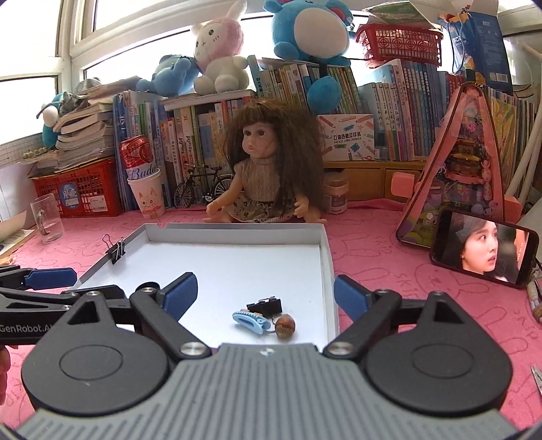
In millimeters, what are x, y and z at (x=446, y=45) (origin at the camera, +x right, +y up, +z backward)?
(475, 457, -425)

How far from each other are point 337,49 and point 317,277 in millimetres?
516

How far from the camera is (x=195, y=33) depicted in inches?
22.30

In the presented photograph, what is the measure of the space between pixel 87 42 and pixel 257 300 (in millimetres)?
1028

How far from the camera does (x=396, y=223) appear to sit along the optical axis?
0.421 metres

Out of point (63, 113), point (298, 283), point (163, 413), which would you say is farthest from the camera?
point (63, 113)

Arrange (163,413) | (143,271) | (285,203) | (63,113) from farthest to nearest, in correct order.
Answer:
(63,113)
(285,203)
(143,271)
(163,413)

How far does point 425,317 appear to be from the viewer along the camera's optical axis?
0.065m

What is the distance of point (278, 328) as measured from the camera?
215 millimetres

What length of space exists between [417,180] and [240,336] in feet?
1.155

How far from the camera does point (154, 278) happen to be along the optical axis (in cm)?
31.0

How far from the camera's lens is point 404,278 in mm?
278

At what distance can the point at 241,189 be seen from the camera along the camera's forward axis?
0.480 metres

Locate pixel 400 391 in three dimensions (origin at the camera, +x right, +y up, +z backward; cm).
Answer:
(2.7, -3.6, -3.8)

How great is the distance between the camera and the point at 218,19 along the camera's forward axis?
499mm

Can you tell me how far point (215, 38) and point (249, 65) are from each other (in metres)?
0.128

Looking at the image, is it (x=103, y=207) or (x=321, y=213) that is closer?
(x=321, y=213)

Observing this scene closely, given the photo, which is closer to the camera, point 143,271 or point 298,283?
point 298,283

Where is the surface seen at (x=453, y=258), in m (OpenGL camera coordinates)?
(0.250, -0.057, -0.273)

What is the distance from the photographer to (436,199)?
0.306m

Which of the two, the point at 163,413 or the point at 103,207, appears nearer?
the point at 163,413

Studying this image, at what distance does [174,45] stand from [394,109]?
656 mm

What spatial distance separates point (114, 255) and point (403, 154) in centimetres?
57.9
